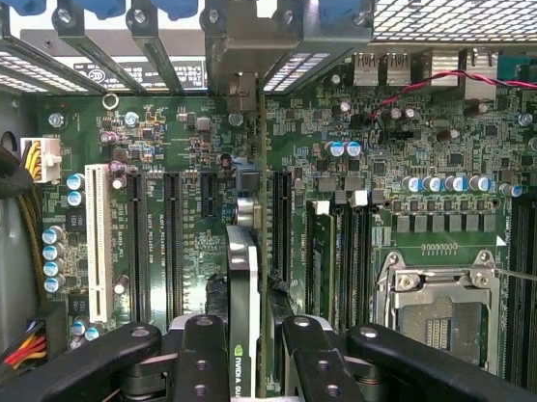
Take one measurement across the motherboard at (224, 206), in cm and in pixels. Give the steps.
Physical size ≈ 28.1 cm
Edges: (43, 195), (510, 225)
Apparent size = √((510 − 43)² + (225 − 195)²) = 468 px
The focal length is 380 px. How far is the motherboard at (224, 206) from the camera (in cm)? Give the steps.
Distance = focal length × physical size / apparent size = 380 × 28.1 / 468 = 22.8 cm
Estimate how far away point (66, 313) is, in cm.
21.8
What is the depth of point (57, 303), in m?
0.218
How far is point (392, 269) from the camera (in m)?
0.227
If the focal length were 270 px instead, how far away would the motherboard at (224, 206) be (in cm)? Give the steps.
Distance = focal length × physical size / apparent size = 270 × 28.1 / 468 = 16.2 cm
